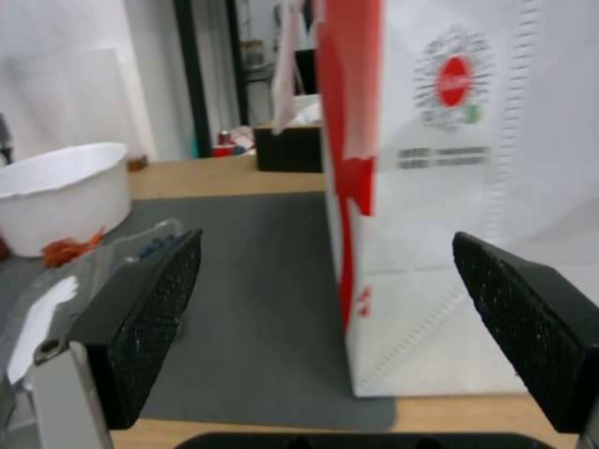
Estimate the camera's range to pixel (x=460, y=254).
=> Roughly 11.5 centimeters from the viewpoint.
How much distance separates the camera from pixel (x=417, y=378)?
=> Pixel (x=417, y=378) sits about 24.5 centimeters away.
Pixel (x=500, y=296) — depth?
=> About 9.2 centimeters.
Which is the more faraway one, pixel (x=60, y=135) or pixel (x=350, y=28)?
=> Pixel (x=60, y=135) is the farther one.
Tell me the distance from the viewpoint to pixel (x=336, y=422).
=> Depth: 24.6 centimeters.
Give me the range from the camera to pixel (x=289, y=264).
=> Roughly 42.3 centimeters from the viewpoint.
